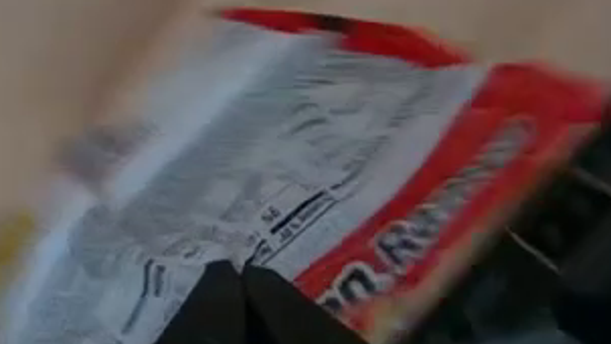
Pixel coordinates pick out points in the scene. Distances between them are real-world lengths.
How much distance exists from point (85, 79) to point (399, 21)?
140 mm

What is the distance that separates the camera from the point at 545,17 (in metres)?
0.324

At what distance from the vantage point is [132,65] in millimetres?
271

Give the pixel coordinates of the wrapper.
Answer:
(239, 217)

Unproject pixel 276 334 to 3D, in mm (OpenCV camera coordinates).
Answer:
(-4, 19, 78)

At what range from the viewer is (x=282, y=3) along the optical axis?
0.282m

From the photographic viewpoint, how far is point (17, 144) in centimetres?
26.8

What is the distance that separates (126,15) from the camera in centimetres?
26.3

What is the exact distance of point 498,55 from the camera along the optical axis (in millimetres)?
324

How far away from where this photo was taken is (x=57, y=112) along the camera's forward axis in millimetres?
269

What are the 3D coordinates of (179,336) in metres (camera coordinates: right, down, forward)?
(-0.015, 0.019, 0.074)

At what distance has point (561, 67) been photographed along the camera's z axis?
336mm

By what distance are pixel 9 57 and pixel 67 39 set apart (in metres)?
0.025

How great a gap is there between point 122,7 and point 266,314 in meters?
0.210
